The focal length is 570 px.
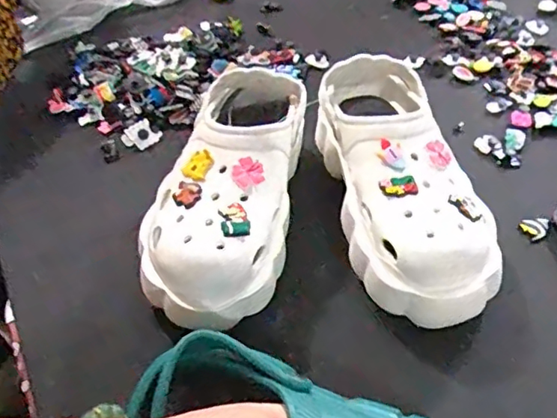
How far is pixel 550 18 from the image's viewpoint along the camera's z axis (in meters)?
0.781

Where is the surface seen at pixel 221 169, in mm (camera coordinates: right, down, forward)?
(-46, -32, 469)

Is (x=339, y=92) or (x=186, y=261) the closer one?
(x=186, y=261)

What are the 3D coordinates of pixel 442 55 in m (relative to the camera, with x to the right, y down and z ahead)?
(0.207, -0.194, 0.724)

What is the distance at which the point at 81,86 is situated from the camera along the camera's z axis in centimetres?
67.6

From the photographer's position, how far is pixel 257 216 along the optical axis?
1.475 feet

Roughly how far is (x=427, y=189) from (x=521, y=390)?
0.548 feet

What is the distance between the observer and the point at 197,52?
0.741m

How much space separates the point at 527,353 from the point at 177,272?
0.277m

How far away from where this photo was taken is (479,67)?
703 millimetres

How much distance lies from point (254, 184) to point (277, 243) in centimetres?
5.2

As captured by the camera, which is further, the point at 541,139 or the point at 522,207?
the point at 541,139

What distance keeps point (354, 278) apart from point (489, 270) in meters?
0.108

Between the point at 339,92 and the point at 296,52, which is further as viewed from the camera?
the point at 296,52

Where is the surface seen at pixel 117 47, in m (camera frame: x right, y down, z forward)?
(-0.208, -0.208, 0.739)

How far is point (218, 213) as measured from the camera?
0.445 m

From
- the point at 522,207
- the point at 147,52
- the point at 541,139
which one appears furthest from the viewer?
the point at 147,52

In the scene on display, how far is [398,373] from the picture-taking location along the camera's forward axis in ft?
1.425

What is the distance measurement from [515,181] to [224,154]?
0.303m

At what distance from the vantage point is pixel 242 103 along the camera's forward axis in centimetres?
55.9

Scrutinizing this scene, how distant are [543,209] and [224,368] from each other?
37.6 cm

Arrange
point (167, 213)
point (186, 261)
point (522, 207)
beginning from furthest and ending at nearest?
1. point (522, 207)
2. point (167, 213)
3. point (186, 261)

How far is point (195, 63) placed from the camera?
0.679 meters
